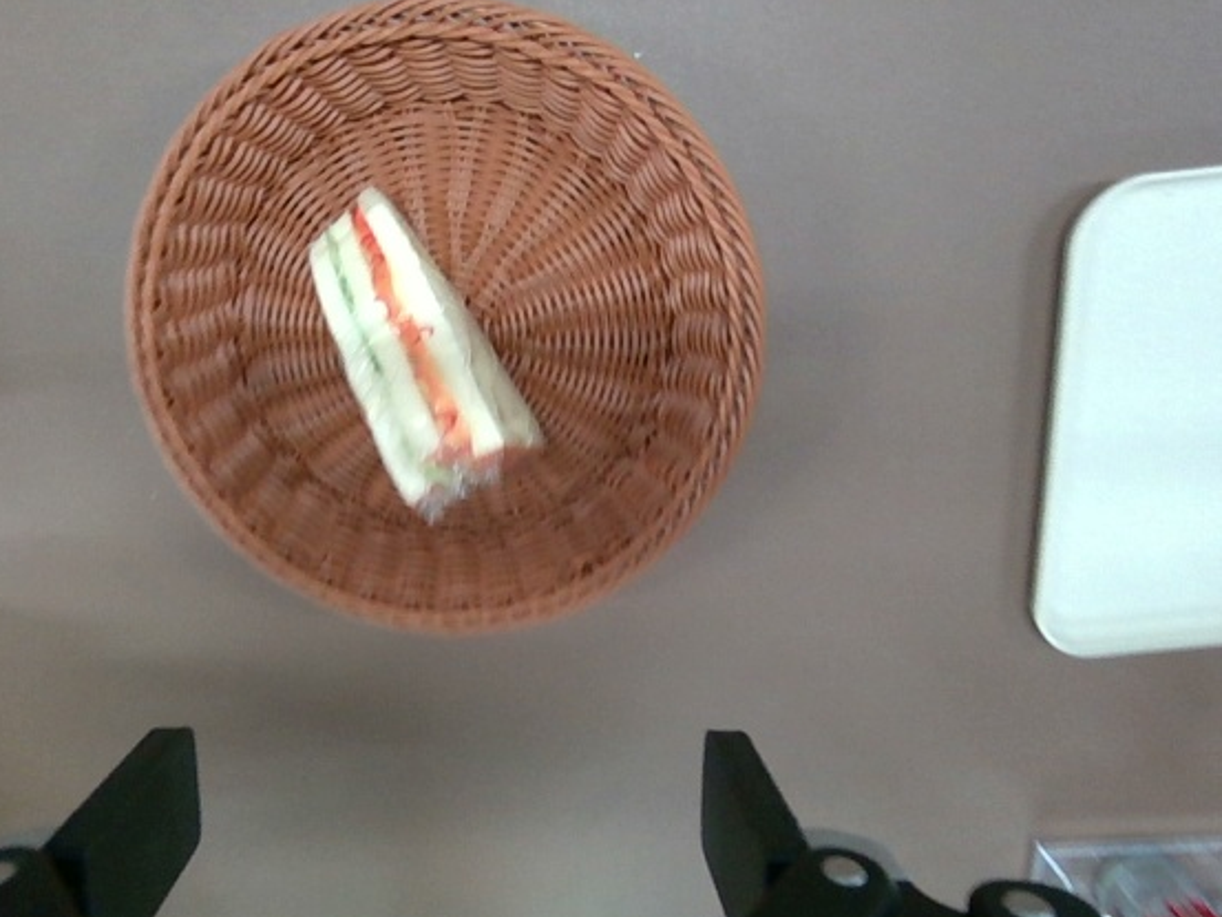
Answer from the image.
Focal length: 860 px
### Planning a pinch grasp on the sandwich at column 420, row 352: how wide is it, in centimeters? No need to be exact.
6

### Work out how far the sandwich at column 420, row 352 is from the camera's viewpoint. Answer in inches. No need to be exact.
14

